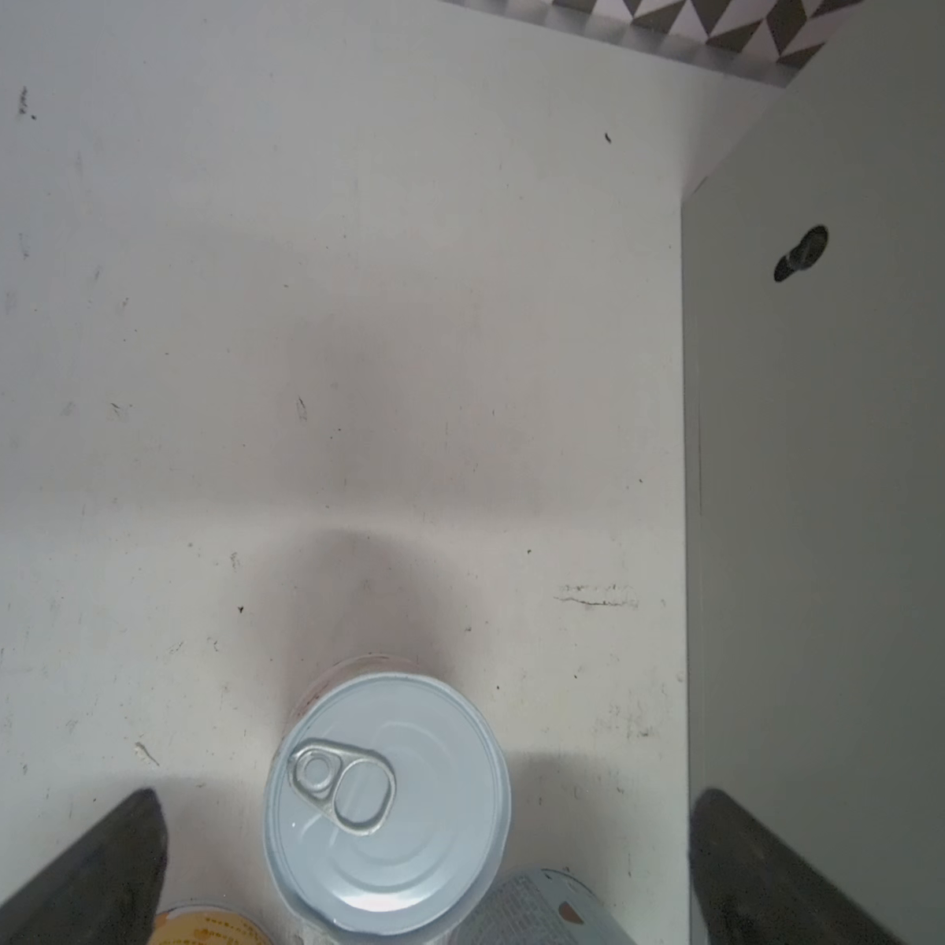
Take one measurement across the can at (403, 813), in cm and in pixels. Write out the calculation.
Real size ≈ 7.8 cm
Edges: (273, 759), (502, 854)
Size in pixels = √((502 − 273)² + (854 − 759)²) = 248 px
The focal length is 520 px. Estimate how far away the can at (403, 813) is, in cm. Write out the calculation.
Distance = focal length × real size / size in pixels = 520 × 7.8 / 248 = 16.4 cm
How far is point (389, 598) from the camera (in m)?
0.227
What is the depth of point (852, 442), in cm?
18.0
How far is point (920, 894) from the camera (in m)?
0.145
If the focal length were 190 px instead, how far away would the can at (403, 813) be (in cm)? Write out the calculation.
Distance = focal length × real size / size in pixels = 190 × 7.8 / 248 = 6.0 cm
